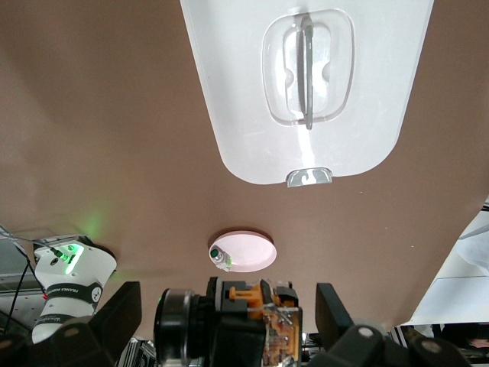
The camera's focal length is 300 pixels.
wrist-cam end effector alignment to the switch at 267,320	right: 22 millimetres, down: 16 millimetres
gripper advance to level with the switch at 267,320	6 millimetres
